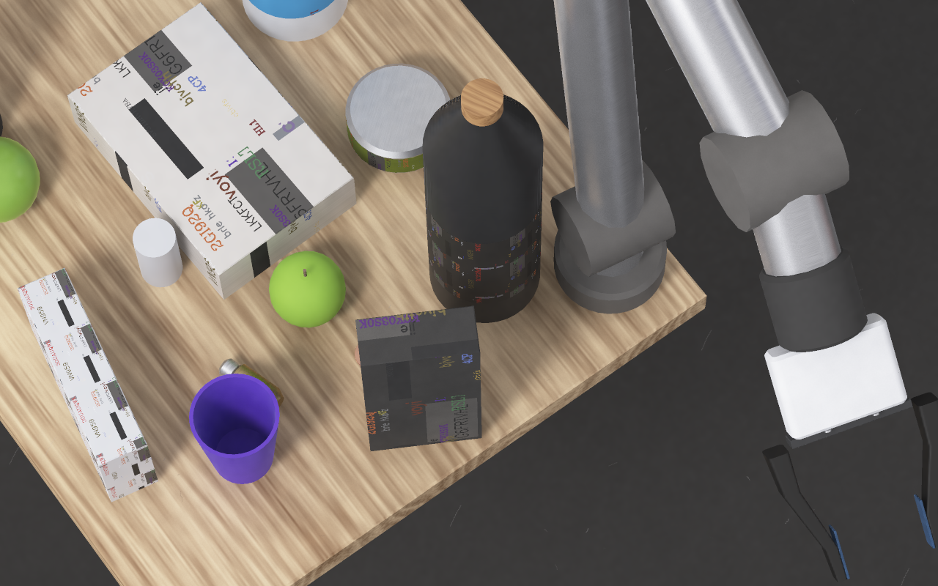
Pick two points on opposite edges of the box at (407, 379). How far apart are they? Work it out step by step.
Physical span ≈ 8.7 cm
Edges: (363, 385), (480, 371)
Apparent span = √((480 − 363)² + (385 − 371)²) = 118 px
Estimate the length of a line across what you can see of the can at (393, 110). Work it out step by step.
Physical span ≈ 8.8 cm
Edges: (372, 166), (411, 65)
Apparent span = √((411 − 372)² + (166 − 65)²) = 108 px
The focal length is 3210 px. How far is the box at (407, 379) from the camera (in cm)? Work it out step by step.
Distance = focal length × physical span / apparent span = 3210 × 8.7 / 118 = 236.7 cm
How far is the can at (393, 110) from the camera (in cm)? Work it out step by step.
Distance = focal length × physical span / apparent span = 3210 × 8.8 / 108 = 261.6 cm
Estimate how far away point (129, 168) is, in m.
2.533
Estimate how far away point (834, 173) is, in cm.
205.7
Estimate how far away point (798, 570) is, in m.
3.294
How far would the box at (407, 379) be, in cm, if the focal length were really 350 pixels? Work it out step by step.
Distance = focal length × physical span / apparent span = 350 × 8.7 / 118 = 25.8 cm
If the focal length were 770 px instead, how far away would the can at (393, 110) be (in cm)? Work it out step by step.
Distance = focal length × physical span / apparent span = 770 × 8.8 / 108 = 62.7 cm
